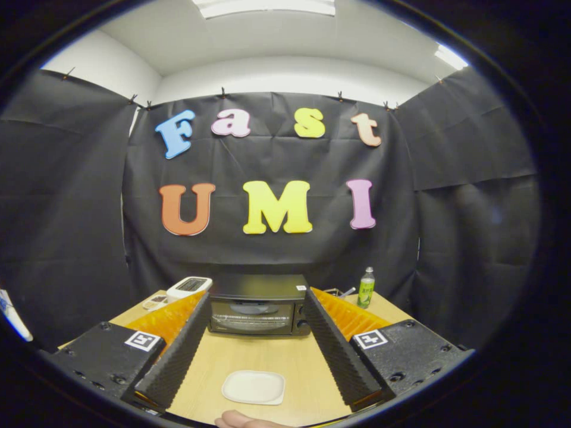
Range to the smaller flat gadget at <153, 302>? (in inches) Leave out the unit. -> 24.2
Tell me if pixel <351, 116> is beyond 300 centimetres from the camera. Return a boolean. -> false
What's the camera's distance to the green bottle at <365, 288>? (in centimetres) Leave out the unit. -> 67.1
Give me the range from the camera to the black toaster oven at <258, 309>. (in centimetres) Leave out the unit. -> 46.9
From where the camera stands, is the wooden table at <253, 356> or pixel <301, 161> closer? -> wooden table at <253, 356>
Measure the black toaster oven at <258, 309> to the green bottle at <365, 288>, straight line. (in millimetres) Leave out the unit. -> 441
